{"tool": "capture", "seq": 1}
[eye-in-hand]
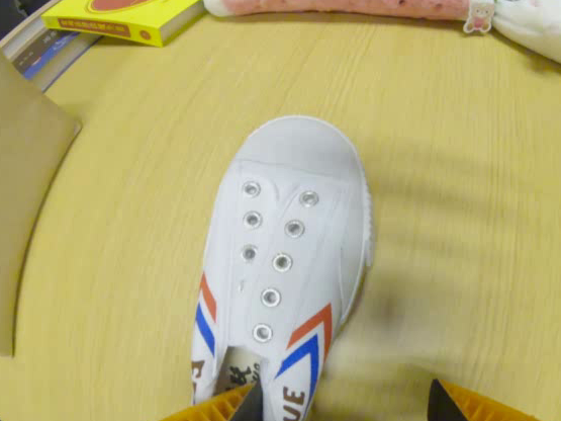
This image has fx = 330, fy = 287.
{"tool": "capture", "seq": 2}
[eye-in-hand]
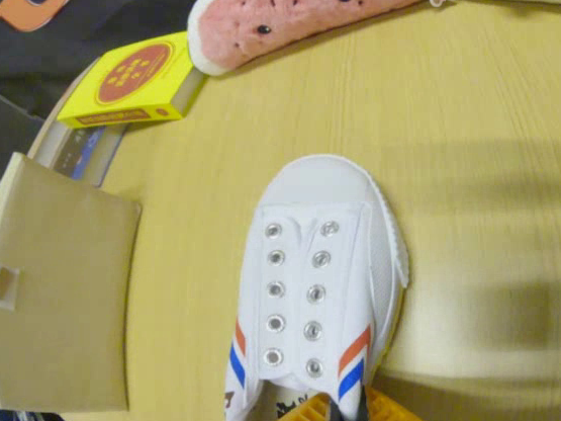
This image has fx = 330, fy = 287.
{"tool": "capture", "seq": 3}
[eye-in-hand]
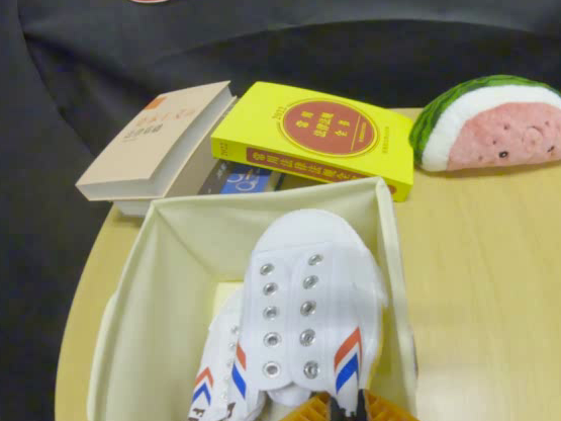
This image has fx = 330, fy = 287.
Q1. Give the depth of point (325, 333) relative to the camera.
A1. Somewhere near 5.5 in.

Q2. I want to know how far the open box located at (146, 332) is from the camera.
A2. 8.7 in.

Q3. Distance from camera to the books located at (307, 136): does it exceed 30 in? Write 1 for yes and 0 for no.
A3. 0

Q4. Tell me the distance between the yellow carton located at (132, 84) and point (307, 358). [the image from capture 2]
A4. About 17.9 in, straight-line.

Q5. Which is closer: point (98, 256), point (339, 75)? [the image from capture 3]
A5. Point (98, 256), it seems.

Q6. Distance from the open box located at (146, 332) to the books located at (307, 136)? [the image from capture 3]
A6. They're about 12.2 in apart.

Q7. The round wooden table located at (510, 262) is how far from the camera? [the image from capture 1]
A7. 6.1 in or so.

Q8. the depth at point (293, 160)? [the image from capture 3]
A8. I'd estimate 15.3 in.

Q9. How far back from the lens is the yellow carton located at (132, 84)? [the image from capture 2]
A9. It's about 15.7 in away.

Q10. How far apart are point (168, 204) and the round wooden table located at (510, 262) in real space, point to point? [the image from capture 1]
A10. Just about 8.9 in.

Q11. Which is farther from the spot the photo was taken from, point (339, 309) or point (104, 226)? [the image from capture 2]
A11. The more distant is point (104, 226).

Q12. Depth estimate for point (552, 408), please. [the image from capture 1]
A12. Close to 4.1 in.

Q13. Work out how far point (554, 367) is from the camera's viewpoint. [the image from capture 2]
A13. Estimated at 3.6 in.

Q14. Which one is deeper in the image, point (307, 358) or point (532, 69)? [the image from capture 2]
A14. Point (532, 69) is more distant.

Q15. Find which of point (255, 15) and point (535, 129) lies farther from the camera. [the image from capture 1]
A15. Probably point (255, 15).

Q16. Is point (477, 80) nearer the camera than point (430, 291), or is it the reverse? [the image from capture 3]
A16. Point (430, 291) sits closer.

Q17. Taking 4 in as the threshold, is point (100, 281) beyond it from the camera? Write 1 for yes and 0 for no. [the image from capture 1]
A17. 1

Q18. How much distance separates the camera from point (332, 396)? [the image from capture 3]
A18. It's 4.7 in away.

